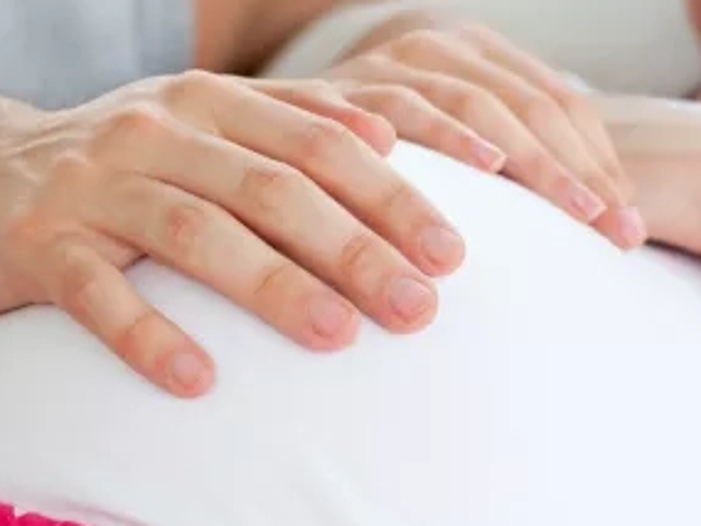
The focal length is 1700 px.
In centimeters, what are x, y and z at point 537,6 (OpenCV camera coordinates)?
(15, -21, 137)

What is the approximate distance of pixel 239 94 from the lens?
762 mm

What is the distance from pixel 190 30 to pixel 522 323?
708 mm

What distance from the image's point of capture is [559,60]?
1.35 meters

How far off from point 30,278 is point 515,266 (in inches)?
8.3

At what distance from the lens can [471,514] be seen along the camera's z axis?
2.12ft

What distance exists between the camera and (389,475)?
25.7 inches

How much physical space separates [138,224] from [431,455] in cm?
17

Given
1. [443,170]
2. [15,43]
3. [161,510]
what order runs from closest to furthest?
[161,510], [443,170], [15,43]

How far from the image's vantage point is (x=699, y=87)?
1354mm

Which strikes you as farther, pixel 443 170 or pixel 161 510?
pixel 443 170

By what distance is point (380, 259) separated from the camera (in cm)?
70

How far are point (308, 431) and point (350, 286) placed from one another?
0.22ft

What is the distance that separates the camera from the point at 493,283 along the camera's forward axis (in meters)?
0.72

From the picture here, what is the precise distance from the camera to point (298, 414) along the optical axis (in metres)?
0.67

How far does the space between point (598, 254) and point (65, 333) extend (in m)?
0.24

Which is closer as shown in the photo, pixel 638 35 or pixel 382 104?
pixel 382 104

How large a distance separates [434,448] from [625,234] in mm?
188

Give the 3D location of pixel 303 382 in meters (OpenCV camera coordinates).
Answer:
(-0.02, 0.05, 0.68)

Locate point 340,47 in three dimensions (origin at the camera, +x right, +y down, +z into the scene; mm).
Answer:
(-8, -167, 1318)

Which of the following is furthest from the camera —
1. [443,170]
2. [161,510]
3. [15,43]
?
[15,43]

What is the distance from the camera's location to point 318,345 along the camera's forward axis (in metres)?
0.68
